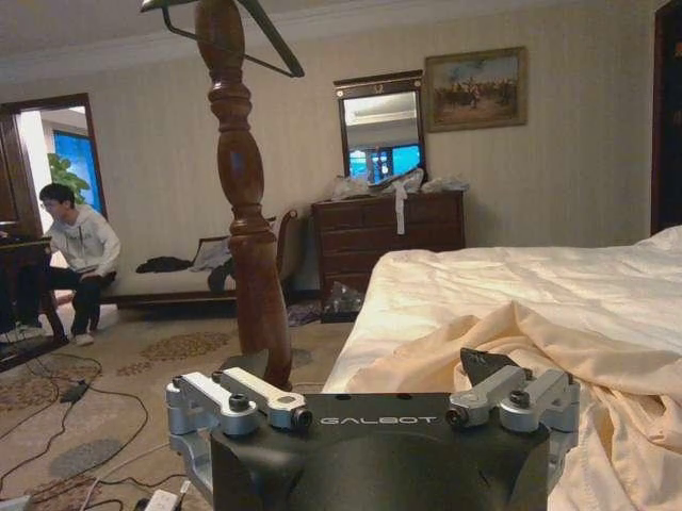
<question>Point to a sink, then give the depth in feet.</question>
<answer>I can't tell, because I don't see any sink.</answer>
<question>How far off is the surface at <185, 183> from whoever took this picture? Reply in plain English.</question>
<answer>13.1 feet from the camera.</answer>
<question>If I'm looking through this camera, how far away is the cream fabric located at <512, 341>? Reply in plain English.</question>
<answer>Looks like 1.5 feet.</answer>
